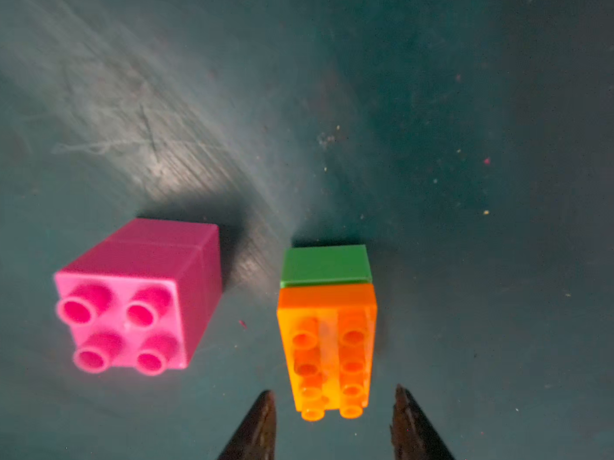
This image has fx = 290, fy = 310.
Which half of the picture would contain the tall pink block at (138, 294), left or right, after a flip that keeps the left and right edges where they are? Answer in JSON. Answer: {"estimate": "left"}
Would a gripper moving from the green brick at (326, 266) to the tall pink block at (138, 294) need to go rightward in the frame? Answer in JSON. Answer: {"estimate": "no"}
